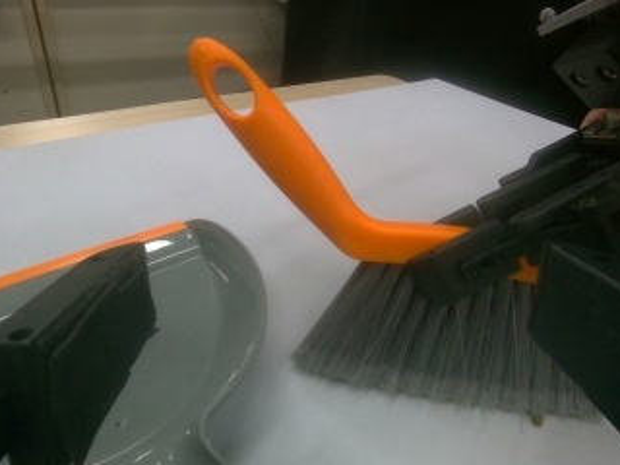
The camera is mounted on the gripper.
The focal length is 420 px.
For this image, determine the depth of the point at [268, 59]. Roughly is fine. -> 166 centimeters
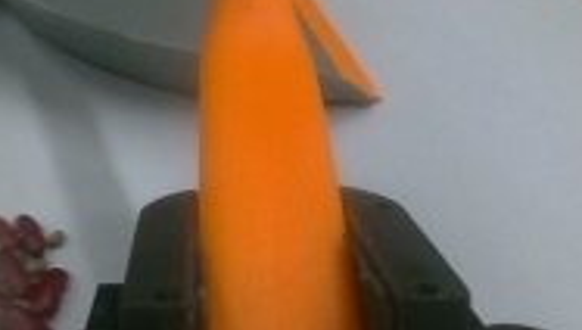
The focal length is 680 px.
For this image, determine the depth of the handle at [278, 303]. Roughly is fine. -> 8 centimeters
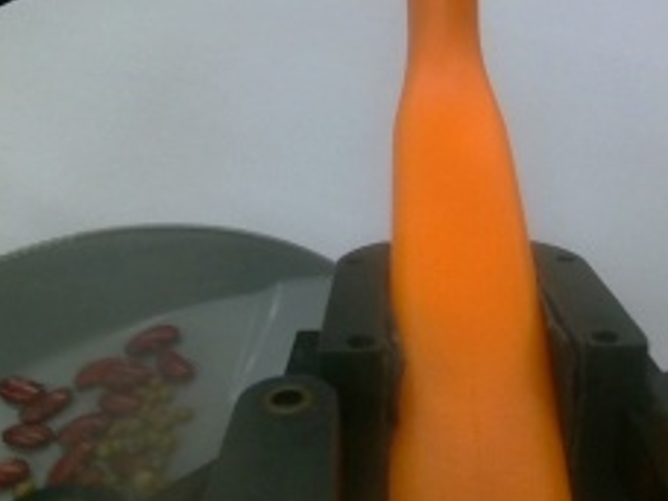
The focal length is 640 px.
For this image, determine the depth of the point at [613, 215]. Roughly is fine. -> 23 centimeters
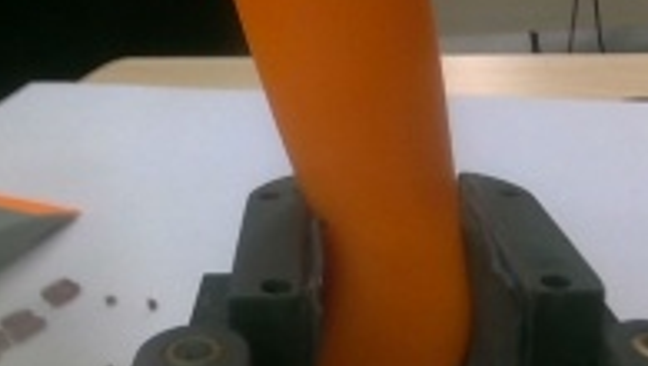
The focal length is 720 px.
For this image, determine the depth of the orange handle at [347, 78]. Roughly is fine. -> 9 centimeters
